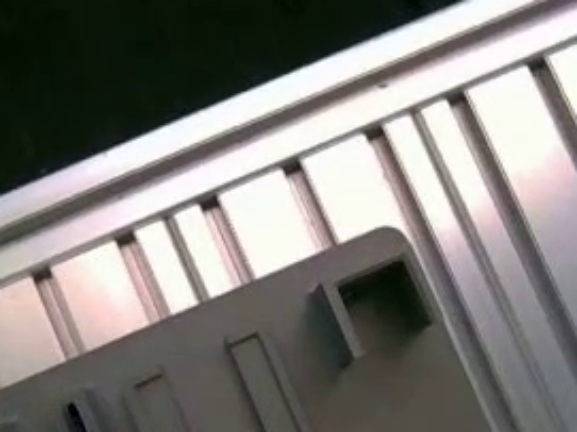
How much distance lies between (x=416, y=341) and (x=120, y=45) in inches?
38.19

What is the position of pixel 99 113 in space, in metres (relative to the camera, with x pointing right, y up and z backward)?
(-0.268, 0.142, -1.209)

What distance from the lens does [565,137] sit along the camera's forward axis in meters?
0.396

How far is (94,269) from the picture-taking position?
1.196 ft

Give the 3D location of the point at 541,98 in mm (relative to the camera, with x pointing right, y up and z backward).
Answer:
(112, 51, -395)

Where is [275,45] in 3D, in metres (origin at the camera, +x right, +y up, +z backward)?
(-0.020, 0.238, -1.245)

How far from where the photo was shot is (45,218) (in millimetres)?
371

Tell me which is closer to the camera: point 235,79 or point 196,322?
point 196,322

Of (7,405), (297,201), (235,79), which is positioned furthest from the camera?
(235,79)

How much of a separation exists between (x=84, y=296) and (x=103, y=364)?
32 mm

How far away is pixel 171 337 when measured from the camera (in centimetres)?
35.3

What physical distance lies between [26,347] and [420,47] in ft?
0.718

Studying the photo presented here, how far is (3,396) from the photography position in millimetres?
345

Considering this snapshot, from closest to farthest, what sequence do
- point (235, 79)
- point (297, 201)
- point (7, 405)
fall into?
point (7, 405) < point (297, 201) < point (235, 79)

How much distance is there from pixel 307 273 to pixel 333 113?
0.242ft

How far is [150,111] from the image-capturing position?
1.213m

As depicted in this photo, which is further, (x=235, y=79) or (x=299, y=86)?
(x=235, y=79)

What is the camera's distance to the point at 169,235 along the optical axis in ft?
1.216

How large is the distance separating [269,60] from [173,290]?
35.80 inches

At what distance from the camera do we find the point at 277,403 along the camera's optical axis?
342mm

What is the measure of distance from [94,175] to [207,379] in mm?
103

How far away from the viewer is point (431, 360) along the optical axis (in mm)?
360

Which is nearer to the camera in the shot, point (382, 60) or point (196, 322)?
point (196, 322)
